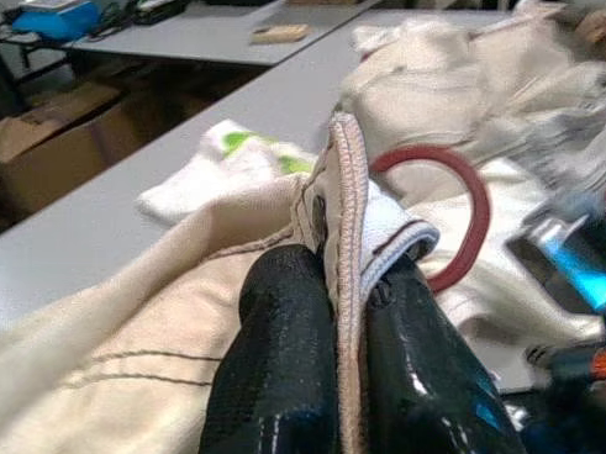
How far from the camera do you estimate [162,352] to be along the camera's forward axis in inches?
4.17

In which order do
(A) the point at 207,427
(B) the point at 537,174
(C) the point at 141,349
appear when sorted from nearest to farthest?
(A) the point at 207,427 → (C) the point at 141,349 → (B) the point at 537,174

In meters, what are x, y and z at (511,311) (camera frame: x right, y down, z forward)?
(0.149, 0.061, 0.359)

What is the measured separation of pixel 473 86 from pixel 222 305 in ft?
1.608

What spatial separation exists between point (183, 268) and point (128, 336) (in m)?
0.020

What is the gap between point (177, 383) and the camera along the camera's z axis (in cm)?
10.1

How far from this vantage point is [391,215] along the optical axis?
3.07 inches

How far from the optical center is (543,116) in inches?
16.72

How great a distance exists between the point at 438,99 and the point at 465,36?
11.0cm

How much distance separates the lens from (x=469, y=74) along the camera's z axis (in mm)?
547

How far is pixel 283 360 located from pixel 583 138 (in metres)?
0.458

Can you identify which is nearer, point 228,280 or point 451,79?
point 228,280

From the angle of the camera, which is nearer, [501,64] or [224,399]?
[224,399]

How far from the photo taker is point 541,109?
47.2cm

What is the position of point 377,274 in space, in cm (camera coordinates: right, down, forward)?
(1.0, 0.7, 7.0)

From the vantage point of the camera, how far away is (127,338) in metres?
0.113

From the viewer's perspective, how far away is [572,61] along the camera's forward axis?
1.922 feet

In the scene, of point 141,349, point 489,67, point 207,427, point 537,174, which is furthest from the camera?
point 489,67

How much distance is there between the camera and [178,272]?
4.75 inches

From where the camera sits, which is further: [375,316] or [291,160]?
[291,160]

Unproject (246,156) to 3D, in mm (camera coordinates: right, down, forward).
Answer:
(-73, -90, 641)

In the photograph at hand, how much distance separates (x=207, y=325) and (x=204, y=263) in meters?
0.017

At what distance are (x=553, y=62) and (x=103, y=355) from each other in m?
0.605
